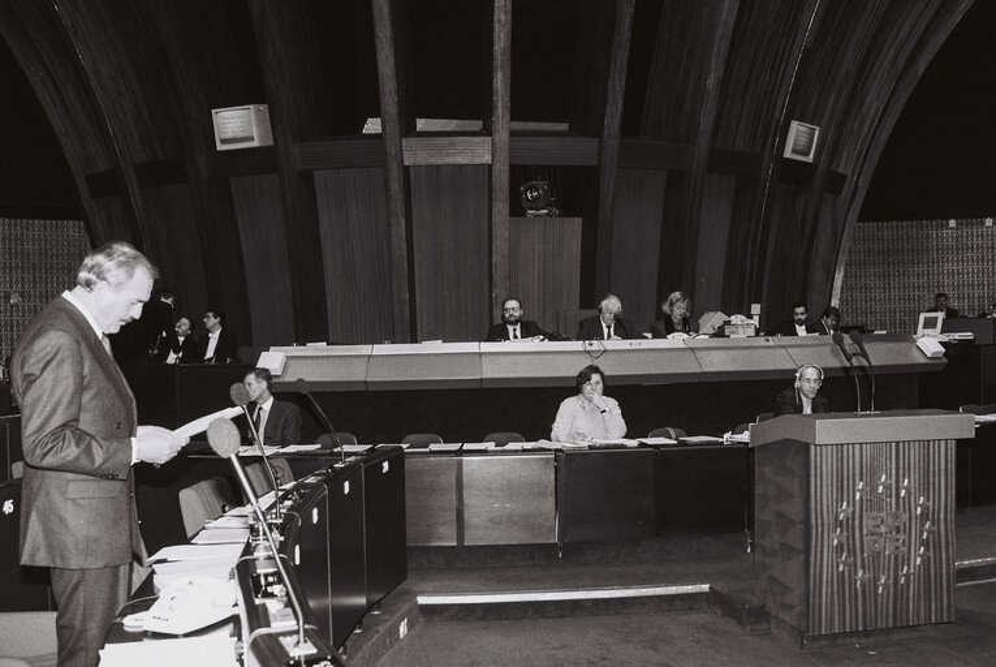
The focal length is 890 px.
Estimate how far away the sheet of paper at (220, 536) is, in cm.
265.8
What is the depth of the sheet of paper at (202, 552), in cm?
242.8
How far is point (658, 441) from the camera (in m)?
6.141
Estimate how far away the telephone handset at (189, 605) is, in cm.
180.7
